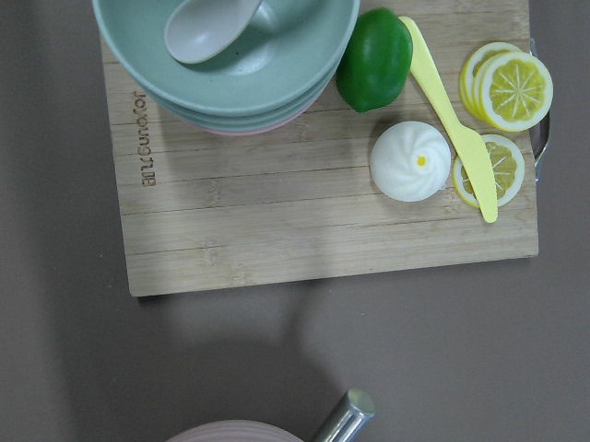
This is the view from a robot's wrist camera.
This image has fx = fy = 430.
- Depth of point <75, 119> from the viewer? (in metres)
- The camera is separated from point <75, 119> by 0.326 m.
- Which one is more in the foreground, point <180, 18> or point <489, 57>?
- Comparing point <180, 18> and point <489, 57>, the smaller distance from the camera belongs to point <180, 18>.
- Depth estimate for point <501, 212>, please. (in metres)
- From where the picture was taken, point <501, 212> is about 0.345 m away.
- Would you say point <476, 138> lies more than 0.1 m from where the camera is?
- yes
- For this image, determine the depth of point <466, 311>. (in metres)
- Point <466, 311> lies at roughly 0.365 m from the camera.
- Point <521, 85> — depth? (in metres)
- The picture puts point <521, 85> at a depth of 0.322 m.
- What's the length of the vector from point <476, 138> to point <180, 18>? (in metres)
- A straight line from point <476, 138> to point <180, 18> would be 0.230 m long.
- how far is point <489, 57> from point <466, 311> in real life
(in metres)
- The Euclidean distance from point <466, 311> to point <489, 57> measures 0.207 m.
